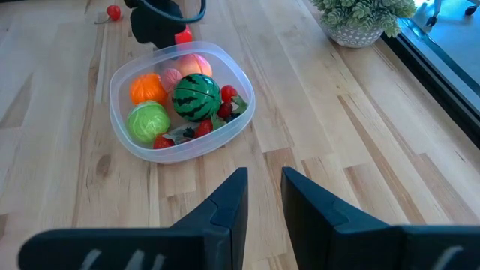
How far is the watermelon located at (x=196, y=98) from the bushy green plant located at (x=365, y=15)? Use a full sentence.
A straight line from the watermelon located at (x=196, y=98) to the bushy green plant located at (x=365, y=15) would be 10.6 inches long.
Does the bushy green plant or the watermelon sit farther from the camera? Use a full sentence.
Depth comparison of the bushy green plant and the watermelon: the farther is the bushy green plant.
Compared to 1 inch, is the watermelon wider? Yes or no?
Yes.
